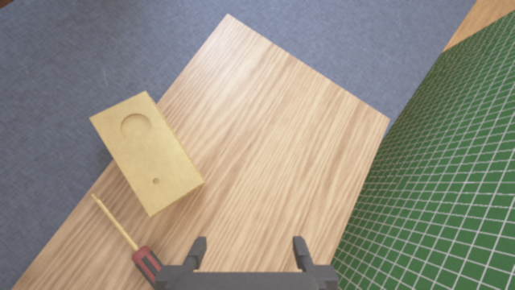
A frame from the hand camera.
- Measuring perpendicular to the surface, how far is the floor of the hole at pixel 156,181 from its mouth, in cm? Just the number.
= 0.4
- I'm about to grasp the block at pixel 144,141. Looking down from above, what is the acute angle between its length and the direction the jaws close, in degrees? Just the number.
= 56
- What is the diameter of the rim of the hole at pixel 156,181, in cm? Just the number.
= 0.7
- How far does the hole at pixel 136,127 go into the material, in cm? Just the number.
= 0.4
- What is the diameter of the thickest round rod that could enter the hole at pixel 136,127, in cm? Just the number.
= 3.2
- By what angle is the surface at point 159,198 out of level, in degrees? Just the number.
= 0
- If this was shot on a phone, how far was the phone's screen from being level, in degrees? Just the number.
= 15
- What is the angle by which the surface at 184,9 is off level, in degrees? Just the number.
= 0
